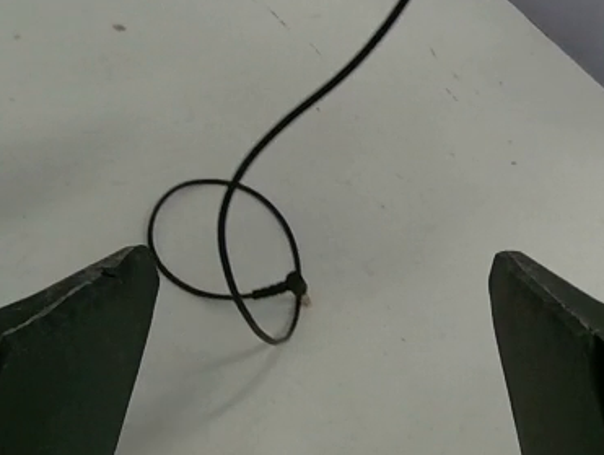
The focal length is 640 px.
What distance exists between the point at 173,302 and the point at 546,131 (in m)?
0.327

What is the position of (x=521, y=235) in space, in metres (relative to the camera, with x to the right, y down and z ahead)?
(0.136, 0.005, 0.389)

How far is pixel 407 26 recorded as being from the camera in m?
0.487

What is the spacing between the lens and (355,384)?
0.286 meters

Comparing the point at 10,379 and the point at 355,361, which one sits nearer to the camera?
the point at 10,379

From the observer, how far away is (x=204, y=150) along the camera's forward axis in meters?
0.334

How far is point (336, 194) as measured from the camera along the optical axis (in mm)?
350

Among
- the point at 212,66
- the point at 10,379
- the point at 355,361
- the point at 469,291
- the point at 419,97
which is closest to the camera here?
the point at 10,379

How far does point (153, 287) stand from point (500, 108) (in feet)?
1.236

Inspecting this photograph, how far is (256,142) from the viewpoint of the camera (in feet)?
1.153

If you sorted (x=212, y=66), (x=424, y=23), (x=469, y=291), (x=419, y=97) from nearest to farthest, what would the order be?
(x=469, y=291) → (x=212, y=66) → (x=419, y=97) → (x=424, y=23)

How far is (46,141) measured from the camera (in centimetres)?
30.2

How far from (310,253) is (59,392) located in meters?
0.219

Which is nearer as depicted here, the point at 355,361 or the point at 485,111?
the point at 355,361

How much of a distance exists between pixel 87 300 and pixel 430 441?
207mm

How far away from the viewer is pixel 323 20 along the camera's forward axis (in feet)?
1.472

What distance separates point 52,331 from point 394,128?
0.327 m

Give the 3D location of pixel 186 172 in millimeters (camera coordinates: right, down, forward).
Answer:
(-57, -28, 321)

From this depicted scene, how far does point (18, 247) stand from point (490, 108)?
335 millimetres

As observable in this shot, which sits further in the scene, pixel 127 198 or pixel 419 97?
pixel 419 97

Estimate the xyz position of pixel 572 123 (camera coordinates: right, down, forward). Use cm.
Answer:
(21.6, -8.3, 49.5)

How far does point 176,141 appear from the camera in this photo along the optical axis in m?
0.331

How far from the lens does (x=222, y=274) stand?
0.966ft
